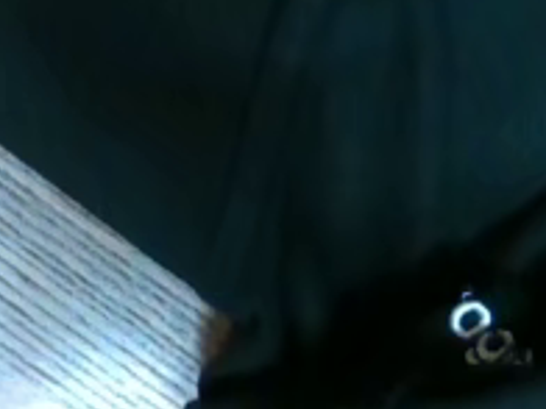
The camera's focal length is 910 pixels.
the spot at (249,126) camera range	17.3cm
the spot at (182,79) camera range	17.0cm
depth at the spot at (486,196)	17.6cm
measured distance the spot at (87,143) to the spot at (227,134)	2.7cm
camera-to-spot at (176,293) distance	19.2cm
